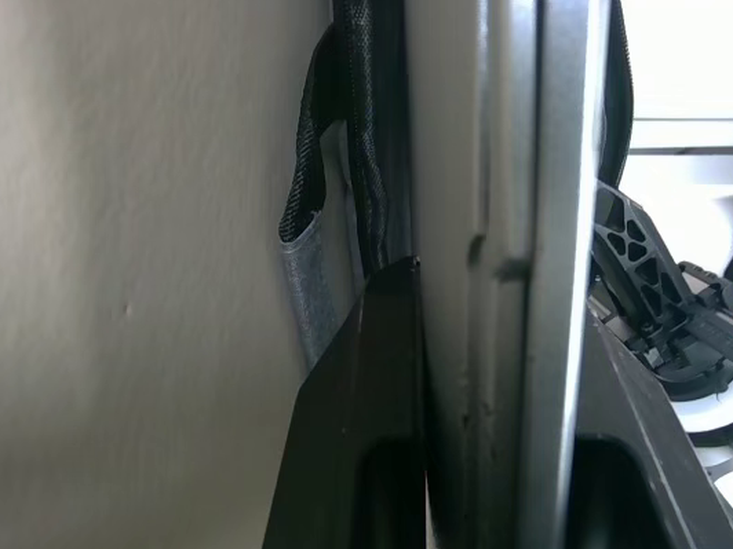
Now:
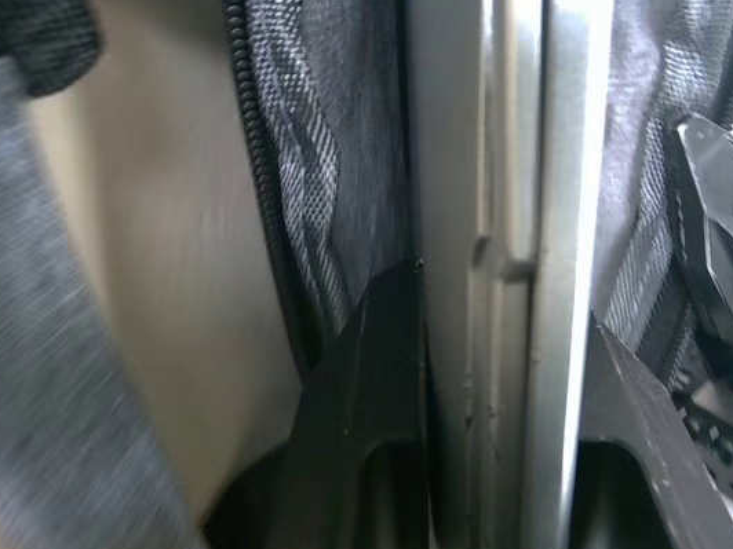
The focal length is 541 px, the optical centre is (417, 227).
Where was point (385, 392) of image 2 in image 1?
on the gripper
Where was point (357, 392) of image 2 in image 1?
on the gripper
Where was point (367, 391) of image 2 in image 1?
on the gripper
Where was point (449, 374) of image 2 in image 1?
on the gripper
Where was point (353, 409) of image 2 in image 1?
on the gripper
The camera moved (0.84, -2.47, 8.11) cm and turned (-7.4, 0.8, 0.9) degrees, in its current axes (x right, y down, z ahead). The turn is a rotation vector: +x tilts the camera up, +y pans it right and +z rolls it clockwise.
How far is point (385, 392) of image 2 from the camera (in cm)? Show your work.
In image 1: it moves with the camera, so can't triangulate
Depth: about 6.2 cm
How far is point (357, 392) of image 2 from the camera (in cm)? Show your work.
In image 1: it moves with the camera, so can't triangulate
Depth: about 6.2 cm
